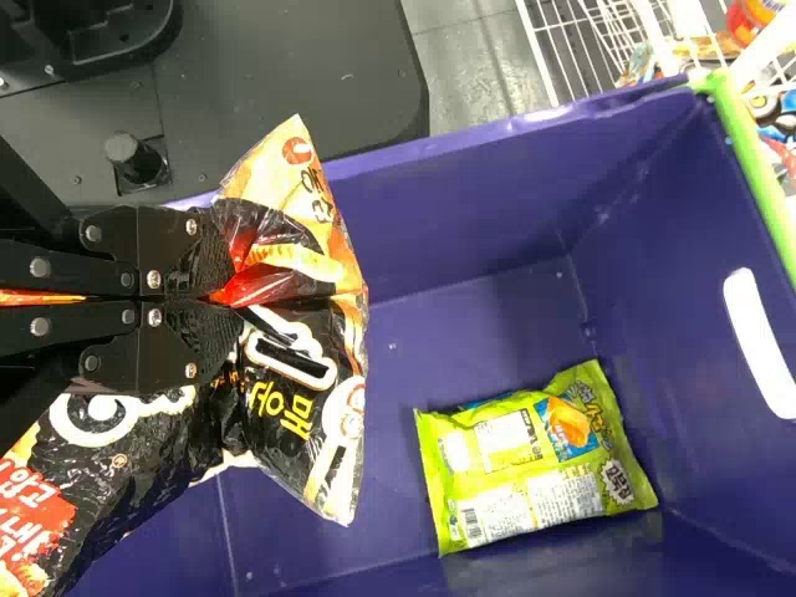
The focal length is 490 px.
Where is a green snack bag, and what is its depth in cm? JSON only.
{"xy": [535, 462], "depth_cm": 34.3}
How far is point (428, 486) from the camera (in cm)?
35.2
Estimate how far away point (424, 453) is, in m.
0.358
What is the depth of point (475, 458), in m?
0.348
